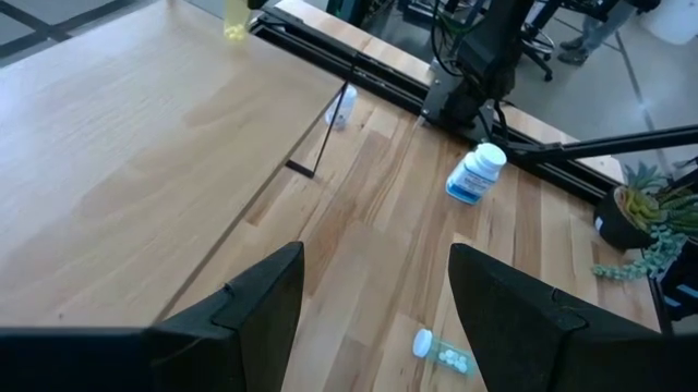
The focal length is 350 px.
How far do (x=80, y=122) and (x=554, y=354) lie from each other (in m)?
0.29

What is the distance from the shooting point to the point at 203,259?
206 millimetres

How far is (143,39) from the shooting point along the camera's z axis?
301 mm

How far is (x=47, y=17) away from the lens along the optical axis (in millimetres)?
1666

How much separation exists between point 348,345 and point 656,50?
5230 millimetres

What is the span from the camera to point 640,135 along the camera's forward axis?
0.51 metres

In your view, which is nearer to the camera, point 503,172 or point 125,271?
point 125,271

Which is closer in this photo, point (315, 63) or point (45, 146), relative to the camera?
point (45, 146)

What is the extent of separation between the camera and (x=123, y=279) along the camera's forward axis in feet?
0.61

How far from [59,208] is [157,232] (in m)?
0.05

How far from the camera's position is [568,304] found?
67mm

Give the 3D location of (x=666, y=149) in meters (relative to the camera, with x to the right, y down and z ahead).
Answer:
(0.488, -0.076, 0.540)

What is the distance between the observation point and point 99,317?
17.3cm

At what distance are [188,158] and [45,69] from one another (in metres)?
0.13

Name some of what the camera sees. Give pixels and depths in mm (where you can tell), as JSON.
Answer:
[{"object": "small clear vial", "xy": [340, 107]}, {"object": "shelf board", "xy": [120, 142], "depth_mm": 235}, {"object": "blue label", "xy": [476, 178], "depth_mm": 478}]

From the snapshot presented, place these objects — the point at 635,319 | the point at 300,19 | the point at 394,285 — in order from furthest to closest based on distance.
the point at 300,19, the point at 635,319, the point at 394,285

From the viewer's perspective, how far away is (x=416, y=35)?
2.29 m

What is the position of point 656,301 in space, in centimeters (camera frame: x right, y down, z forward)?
(44.5, 15.0, 51.0)
